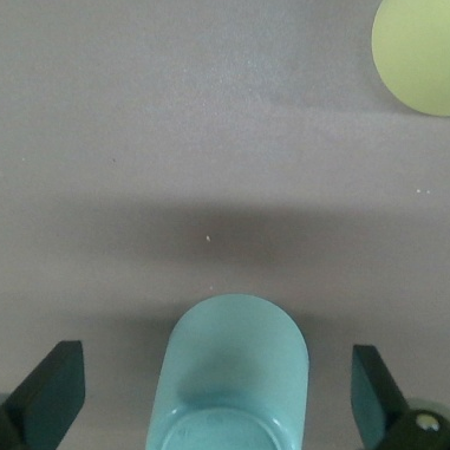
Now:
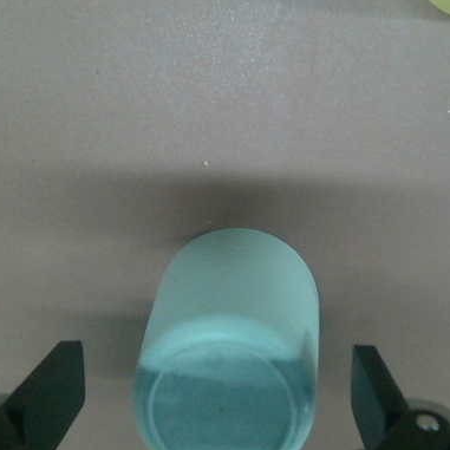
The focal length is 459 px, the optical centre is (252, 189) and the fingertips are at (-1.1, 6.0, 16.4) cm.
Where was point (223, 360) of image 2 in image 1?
[222, 423]
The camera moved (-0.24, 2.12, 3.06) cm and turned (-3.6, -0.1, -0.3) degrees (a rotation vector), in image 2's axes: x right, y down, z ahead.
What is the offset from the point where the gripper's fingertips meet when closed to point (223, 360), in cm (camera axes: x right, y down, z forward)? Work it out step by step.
In image 1: (222, 423)
Lens distortion: small
Without the rotation = (222, 423) rotated by (3.6, 0.1, 0.3) degrees = (223, 388)
Parallax in y = 388 − 360 = 28 px
Pixels from centre = 388 − 189 = 199 px
Depth = (focal length × move down − pixels from centre × move ahead) / parallax = (459 × 2.12 − 199 × 3.06) / 28 = (973.08 − 608.94) / 28 = 364.14 / 28 = 13.0 cm
Right of the camera = (x − centre x) × depth / focal length = (223 − 252) × 13.0 / 459 = -0.8 cm
Down from the camera = (y − centre y) × depth / focal length = (360 − 189) × 13.0 / 459 = 4.8 cm
Offset = (right, down, depth) − fingertips = (-0.8, 4.8, 13.0) − (-1.1, 6.0, 16.4) = (0.3, -1.2, -3.4) cm
Would the fingertips close on that exact spot? maybe
